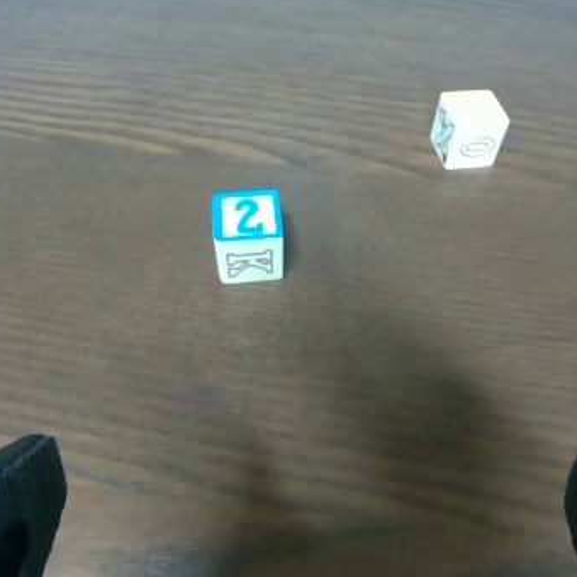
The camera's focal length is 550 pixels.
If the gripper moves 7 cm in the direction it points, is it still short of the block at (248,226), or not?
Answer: yes
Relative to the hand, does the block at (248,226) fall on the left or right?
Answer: left
